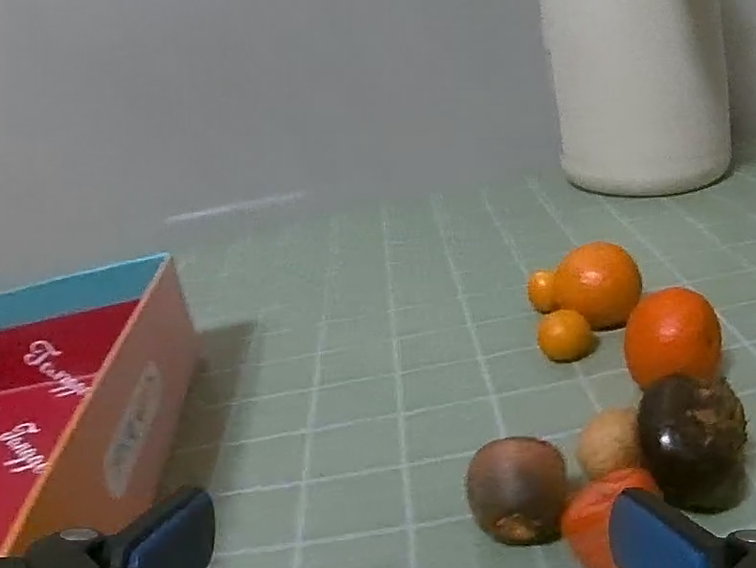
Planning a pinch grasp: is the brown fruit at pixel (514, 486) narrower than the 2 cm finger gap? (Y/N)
N
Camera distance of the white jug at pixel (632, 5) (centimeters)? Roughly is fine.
41
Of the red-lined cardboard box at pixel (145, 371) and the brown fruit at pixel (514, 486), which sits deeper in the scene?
red-lined cardboard box
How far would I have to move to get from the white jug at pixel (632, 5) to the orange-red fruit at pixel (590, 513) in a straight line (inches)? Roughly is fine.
14
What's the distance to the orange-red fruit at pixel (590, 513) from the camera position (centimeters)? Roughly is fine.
19
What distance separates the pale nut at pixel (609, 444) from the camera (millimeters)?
208
